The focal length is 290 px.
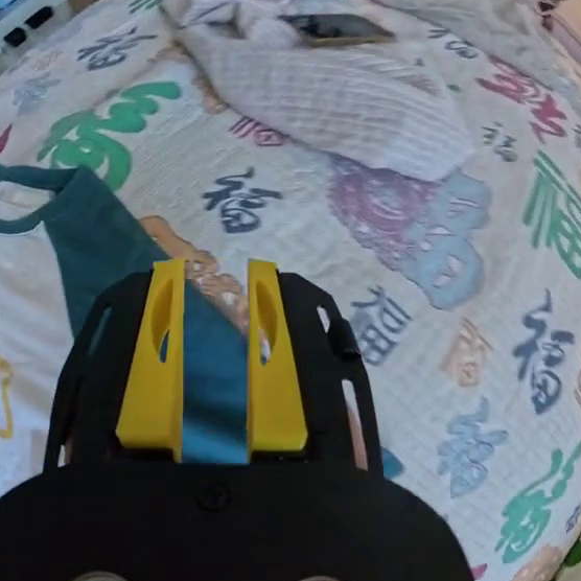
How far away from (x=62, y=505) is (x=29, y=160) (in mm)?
391

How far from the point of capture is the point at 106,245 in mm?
234

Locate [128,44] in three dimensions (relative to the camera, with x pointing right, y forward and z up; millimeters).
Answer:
(-223, 295, 375)

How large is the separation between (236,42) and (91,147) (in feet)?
0.649

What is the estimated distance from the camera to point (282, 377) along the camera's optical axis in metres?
0.075

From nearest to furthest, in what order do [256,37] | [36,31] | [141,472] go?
[141,472]
[256,37]
[36,31]

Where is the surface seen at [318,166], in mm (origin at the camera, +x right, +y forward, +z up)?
(32, 283, 123)

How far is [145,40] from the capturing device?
30.0 cm

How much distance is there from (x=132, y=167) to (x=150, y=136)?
44mm

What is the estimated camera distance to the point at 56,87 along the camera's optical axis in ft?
0.870

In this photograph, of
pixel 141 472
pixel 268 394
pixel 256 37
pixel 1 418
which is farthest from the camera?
pixel 256 37

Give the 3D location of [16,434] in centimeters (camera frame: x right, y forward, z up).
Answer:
(-25.9, 18.4, -15.4)

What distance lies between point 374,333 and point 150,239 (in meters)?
0.218

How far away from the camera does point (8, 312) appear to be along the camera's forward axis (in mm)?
206

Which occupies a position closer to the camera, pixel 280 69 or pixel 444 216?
pixel 280 69

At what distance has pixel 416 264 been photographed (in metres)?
0.275

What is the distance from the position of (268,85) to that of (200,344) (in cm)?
25.4

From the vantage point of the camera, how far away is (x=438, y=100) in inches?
9.69

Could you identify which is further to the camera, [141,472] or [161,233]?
[161,233]

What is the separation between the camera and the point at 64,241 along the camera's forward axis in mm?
228

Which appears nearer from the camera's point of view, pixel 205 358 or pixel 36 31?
pixel 205 358

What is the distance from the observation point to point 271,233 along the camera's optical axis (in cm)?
26.1

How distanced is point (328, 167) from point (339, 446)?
0.897 feet
